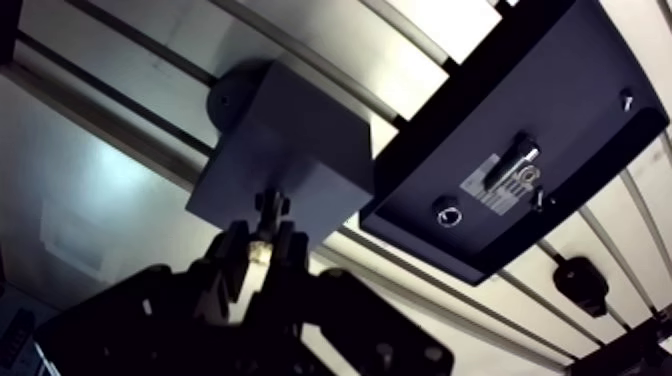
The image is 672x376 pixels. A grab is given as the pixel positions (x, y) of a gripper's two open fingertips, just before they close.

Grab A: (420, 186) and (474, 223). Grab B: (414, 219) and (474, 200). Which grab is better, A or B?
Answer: A

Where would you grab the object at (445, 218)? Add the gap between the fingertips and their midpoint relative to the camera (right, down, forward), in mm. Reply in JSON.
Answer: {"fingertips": [[425, 193], [461, 225]], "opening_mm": 47, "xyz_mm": [83, 9, 274]}

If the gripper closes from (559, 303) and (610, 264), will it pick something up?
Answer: Yes

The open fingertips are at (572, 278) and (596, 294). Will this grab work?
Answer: No

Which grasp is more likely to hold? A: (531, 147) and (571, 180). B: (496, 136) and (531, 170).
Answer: B

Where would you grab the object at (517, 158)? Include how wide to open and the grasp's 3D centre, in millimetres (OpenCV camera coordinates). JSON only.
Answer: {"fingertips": [[491, 154], [520, 173]], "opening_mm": 31, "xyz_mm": [120, -23, 244]}

